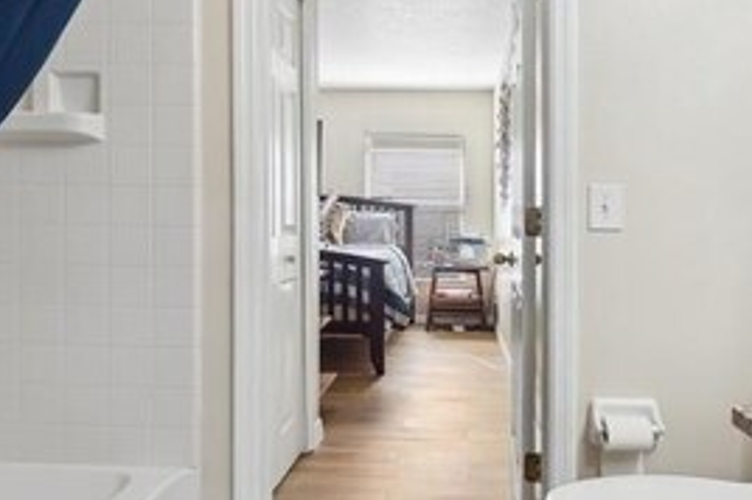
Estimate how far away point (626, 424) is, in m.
2.460
